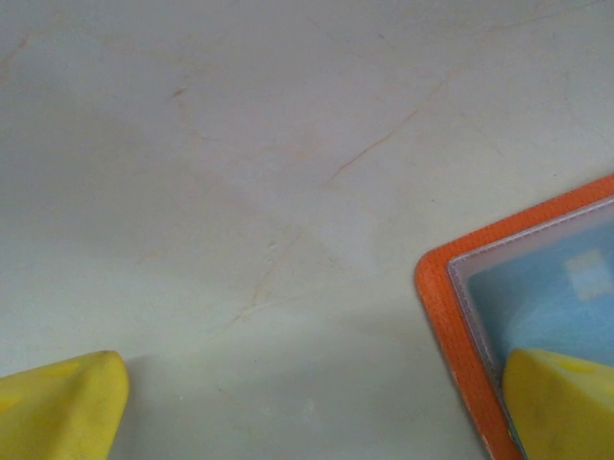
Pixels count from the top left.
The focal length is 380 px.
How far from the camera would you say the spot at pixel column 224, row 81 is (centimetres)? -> I'd estimate 9.4 centimetres.
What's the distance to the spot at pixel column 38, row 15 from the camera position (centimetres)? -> 9.5 centimetres from the camera.
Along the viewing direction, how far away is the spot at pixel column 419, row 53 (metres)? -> Maybe 0.091 metres.
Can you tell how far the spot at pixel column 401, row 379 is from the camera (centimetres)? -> 9.9 centimetres, roughly.
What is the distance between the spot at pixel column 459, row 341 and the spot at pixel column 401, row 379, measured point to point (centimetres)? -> It comes to 1.8 centimetres.
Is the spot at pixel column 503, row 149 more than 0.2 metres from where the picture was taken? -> no
